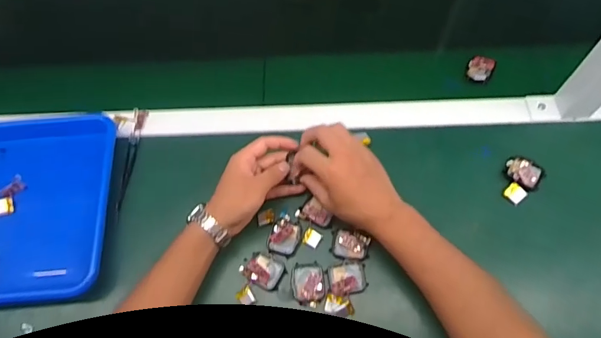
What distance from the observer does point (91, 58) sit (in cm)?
118.6

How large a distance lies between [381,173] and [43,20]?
1111 millimetres

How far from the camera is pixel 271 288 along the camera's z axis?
19.97 inches

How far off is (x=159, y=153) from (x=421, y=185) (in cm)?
37.7

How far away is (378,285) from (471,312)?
0.12 m

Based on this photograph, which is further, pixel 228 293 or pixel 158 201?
pixel 158 201

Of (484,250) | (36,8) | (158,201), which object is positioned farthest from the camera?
(36,8)

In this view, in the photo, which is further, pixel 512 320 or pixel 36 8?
pixel 36 8

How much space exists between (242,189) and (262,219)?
0.216 feet

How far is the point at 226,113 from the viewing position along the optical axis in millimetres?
649

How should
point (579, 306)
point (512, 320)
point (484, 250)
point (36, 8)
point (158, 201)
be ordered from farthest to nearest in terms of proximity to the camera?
point (36, 8), point (158, 201), point (484, 250), point (579, 306), point (512, 320)

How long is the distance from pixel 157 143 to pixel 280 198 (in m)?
0.21

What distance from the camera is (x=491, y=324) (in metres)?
0.41

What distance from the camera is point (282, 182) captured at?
539mm

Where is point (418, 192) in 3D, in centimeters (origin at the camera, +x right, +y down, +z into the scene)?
(15.9, 3.2, 57.4)

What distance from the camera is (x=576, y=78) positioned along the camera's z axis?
0.55 m

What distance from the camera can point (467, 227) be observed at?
55.1 cm

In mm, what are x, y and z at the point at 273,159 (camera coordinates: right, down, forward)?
(-34, -12, 533)

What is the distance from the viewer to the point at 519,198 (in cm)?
52.7

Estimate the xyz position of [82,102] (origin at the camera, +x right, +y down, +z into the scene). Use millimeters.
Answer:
(-621, -190, 1213)

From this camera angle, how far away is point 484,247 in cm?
54.0

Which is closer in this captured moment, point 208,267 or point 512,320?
point 512,320

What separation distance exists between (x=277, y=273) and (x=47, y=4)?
1.05 m
